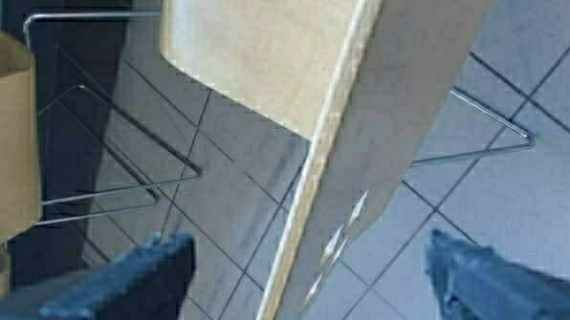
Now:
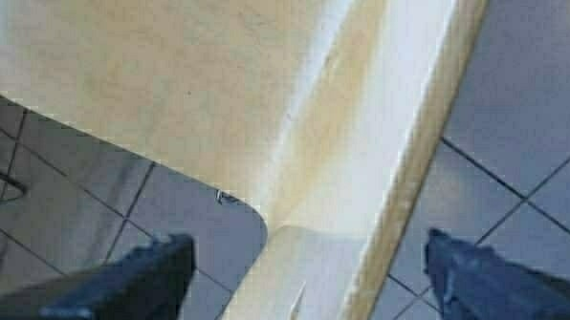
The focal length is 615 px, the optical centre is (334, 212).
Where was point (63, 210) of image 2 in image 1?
[228, 192]
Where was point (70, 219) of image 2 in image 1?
[233, 200]
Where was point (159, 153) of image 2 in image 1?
[296, 122]
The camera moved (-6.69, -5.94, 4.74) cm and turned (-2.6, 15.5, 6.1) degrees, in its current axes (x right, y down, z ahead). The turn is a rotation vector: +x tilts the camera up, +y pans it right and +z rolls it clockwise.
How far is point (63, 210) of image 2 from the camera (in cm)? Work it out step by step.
In image 1: (228, 192)
Lens distortion: small
Without the rotation = (228, 192) rotated by (2.6, -15.5, -6.1) degrees = (40, 183)
Shift in y = 183 - 210 = -27 px
Pixels from centre = 183 - 212 = -29 px
Depth = (focal length * move down - pixels from centre * move ahead) / shift = (615 * (-5.94) - (-29) * 4.74) / (-27) = (-3653.1 - (-137.46)) / (-27) = -3515.64 / (-27) = 130.2 cm
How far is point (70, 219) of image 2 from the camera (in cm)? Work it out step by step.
In image 1: (233, 200)
Lens distortion: small
Without the rotation = (233, 200) rotated by (2.6, -15.5, -6.1) degrees = (47, 191)
Shift in y = 191 - 219 = -28 px
Pixels from centre = 191 - 212 = -21 px
Depth = (focal length * move down - pixels from centre * move ahead) / shift = (615 * (-5.94) - (-21) * 4.74) / (-28) = (-3653.1 - (-99.54)) / (-28) = -3553.56 / (-28) = 126.9 cm
